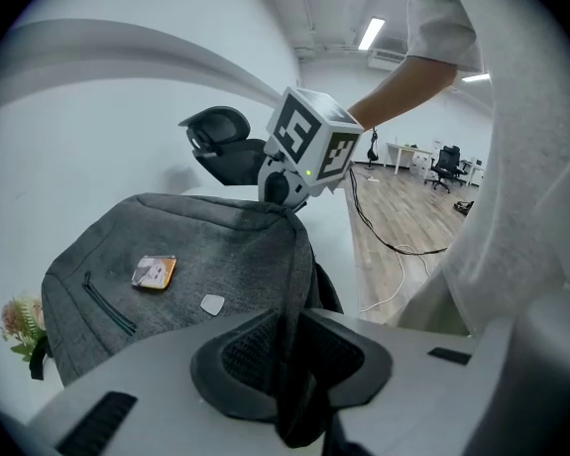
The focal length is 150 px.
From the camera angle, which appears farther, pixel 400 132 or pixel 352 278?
pixel 400 132

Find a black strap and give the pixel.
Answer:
(38, 360)

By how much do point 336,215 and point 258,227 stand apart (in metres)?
0.171

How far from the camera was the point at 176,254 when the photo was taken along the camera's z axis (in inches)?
6.69

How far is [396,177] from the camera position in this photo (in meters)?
2.802

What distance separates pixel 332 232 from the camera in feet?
0.814

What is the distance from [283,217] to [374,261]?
1.163 metres

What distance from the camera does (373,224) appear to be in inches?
58.02

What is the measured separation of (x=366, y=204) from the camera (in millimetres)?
1850

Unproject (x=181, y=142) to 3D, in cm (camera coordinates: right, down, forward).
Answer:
(-55.5, -46.9, 66.1)

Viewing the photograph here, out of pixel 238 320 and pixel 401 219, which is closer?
pixel 238 320

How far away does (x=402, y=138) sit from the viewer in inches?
117.59

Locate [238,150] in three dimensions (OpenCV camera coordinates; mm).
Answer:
(-175, -294, 519)

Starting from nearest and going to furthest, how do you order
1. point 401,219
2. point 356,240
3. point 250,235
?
point 250,235 < point 356,240 < point 401,219

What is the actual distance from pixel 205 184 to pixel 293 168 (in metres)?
0.905

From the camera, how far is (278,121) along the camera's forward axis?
0.475ft

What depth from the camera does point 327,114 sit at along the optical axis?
11.0cm

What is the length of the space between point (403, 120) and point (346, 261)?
189.39 inches
